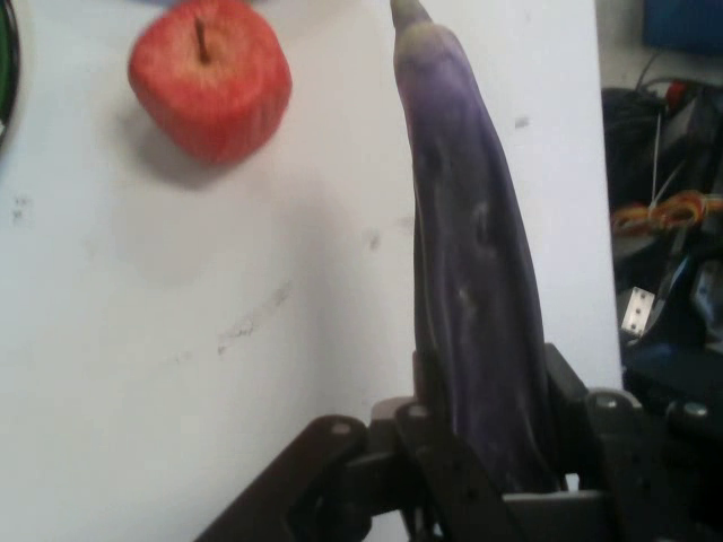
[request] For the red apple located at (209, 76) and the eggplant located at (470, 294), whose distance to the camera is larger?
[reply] The red apple
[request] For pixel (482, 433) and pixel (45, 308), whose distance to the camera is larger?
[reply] Pixel (45, 308)
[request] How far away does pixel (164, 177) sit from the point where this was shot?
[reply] 0.355 meters
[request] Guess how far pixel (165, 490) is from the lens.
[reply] 0.321 meters
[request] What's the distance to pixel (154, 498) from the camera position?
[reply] 0.320 meters
